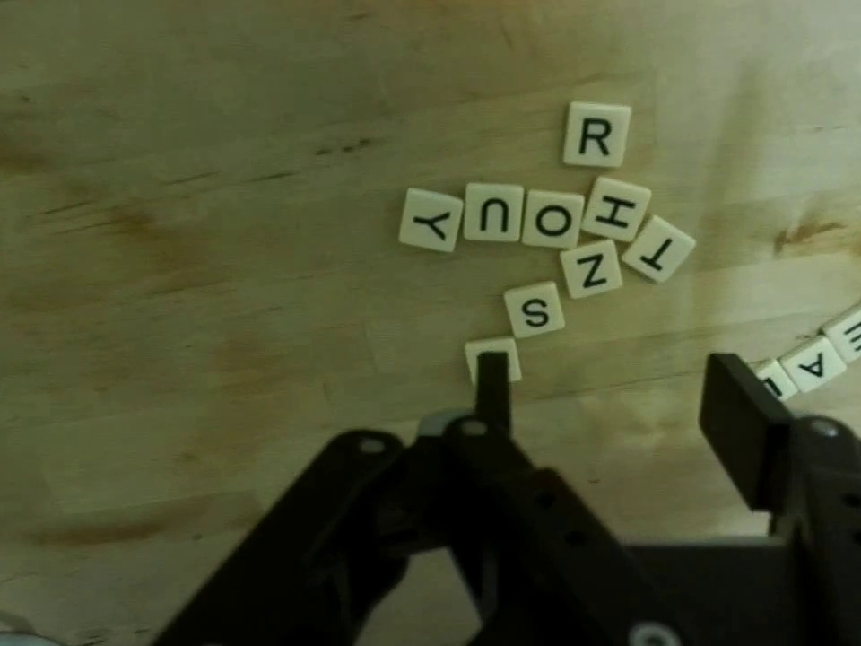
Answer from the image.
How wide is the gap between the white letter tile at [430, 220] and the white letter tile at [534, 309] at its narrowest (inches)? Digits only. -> 1.0
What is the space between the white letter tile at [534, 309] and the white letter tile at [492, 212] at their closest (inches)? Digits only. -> 0.7
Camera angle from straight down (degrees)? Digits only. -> 29
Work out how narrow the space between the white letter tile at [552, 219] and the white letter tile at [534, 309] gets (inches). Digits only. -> 0.6
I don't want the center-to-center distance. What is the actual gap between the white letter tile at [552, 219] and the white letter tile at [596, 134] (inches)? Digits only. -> 0.4
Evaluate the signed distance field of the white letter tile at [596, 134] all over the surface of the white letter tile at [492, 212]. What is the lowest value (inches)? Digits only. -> 0.6
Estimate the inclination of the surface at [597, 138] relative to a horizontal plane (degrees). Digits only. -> 1
